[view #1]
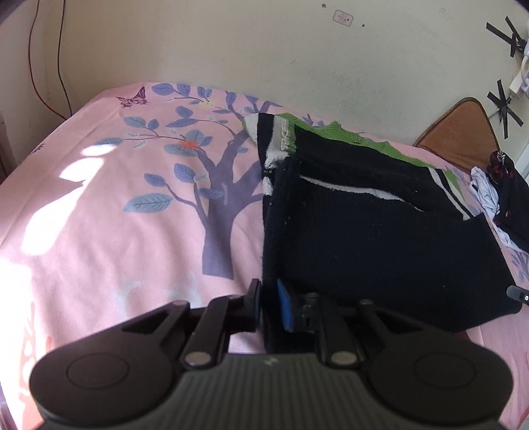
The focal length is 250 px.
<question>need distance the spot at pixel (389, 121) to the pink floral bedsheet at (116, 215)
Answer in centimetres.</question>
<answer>52.5 centimetres</answer>
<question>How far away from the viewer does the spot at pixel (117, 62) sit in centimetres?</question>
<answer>31.8 centimetres</answer>
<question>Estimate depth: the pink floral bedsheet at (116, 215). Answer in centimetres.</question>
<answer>18.2 centimetres</answer>
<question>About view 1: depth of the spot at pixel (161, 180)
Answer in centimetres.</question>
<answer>22.4 centimetres</answer>
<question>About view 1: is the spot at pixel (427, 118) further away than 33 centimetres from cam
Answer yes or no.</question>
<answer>Yes</answer>
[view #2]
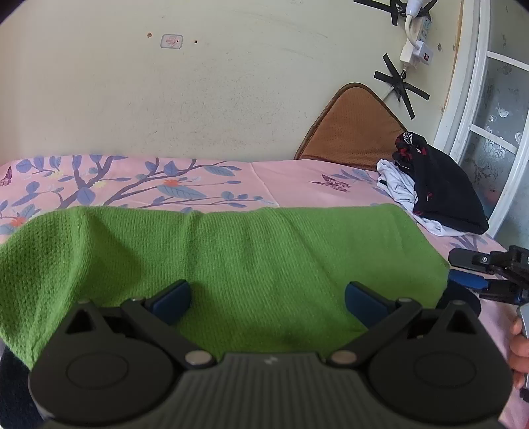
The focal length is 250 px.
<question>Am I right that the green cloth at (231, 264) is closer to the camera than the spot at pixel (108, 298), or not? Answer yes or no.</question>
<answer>No</answer>
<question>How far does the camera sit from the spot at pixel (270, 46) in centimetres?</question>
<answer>35.1 centimetres</answer>
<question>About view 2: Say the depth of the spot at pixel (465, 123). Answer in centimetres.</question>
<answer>55.1 centimetres</answer>
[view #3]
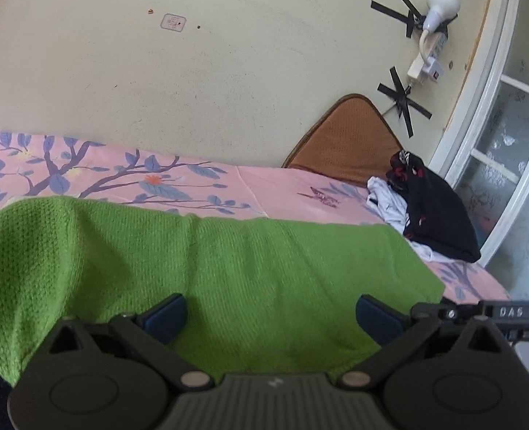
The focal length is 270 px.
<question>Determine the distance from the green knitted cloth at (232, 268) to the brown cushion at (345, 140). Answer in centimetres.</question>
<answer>45.0 centimetres</answer>
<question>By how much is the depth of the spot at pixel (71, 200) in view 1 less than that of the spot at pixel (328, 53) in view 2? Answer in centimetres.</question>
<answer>21.3 centimetres</answer>
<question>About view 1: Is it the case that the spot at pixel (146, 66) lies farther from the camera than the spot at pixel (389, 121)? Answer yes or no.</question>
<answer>No</answer>
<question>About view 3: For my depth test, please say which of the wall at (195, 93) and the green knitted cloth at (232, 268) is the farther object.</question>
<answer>The wall</answer>
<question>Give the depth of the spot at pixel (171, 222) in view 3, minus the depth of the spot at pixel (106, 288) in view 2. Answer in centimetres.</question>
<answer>6.4 centimetres</answer>
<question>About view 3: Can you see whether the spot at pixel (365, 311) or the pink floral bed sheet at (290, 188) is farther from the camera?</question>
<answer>The pink floral bed sheet at (290, 188)</answer>
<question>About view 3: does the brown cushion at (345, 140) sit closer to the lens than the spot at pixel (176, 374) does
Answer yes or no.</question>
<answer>No</answer>
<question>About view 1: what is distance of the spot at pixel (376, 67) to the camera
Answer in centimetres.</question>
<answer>36.8 centimetres</answer>
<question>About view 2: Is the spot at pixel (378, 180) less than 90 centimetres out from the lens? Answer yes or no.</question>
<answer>Yes</answer>
